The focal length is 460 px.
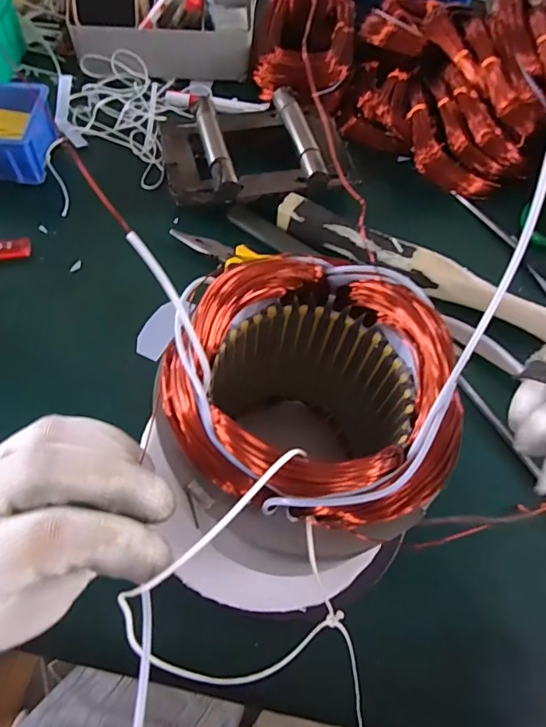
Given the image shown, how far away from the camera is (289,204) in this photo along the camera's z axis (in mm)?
485

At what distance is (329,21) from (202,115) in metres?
0.28

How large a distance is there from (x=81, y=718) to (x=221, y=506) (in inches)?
14.57

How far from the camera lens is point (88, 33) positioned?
569mm

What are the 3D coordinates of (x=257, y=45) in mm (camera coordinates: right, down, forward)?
(-22, -400, 605)

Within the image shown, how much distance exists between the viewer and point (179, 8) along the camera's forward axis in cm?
56.2

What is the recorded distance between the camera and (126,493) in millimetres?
163

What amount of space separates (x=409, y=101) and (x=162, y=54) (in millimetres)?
313

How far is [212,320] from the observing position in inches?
8.56

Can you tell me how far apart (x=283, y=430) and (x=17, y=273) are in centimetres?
30.8

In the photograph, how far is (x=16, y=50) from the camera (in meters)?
0.60

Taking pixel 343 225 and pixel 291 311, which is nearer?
pixel 291 311

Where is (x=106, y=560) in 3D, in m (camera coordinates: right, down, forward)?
(-0.058, 0.068, 0.151)

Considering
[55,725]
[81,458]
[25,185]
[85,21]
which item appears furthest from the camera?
[85,21]

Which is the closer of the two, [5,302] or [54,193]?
[5,302]

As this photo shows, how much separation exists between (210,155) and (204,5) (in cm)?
22.7

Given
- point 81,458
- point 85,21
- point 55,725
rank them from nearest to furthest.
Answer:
point 81,458
point 55,725
point 85,21

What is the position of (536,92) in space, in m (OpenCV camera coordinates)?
(0.293, -0.301, 0.553)

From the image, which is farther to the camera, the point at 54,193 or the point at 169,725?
the point at 54,193

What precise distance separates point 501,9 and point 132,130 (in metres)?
0.47

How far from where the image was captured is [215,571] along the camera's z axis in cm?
31.2

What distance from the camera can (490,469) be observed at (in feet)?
1.24

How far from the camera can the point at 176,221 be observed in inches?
19.63
